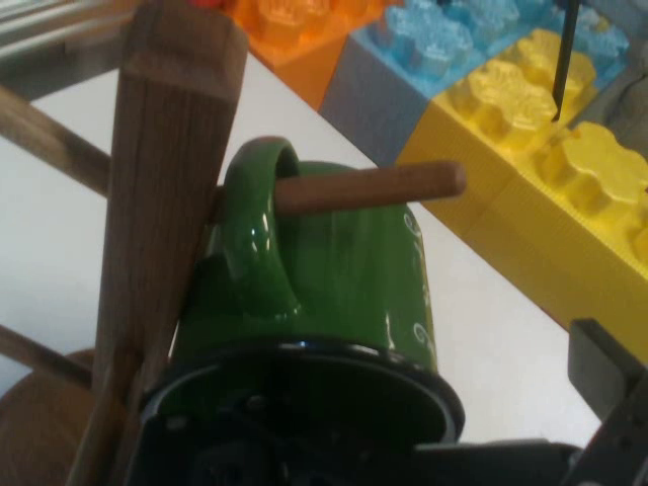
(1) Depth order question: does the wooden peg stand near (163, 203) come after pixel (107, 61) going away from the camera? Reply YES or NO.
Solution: NO.
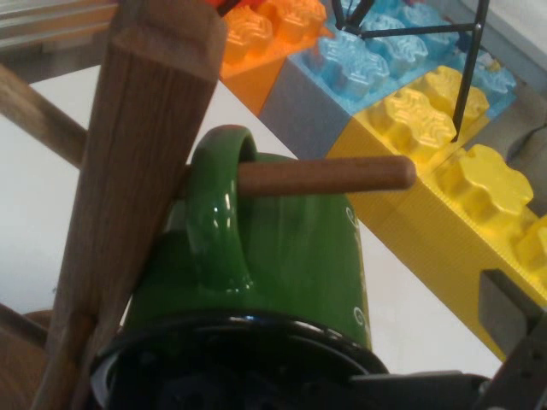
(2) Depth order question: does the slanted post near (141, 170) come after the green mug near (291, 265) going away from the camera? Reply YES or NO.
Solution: NO.
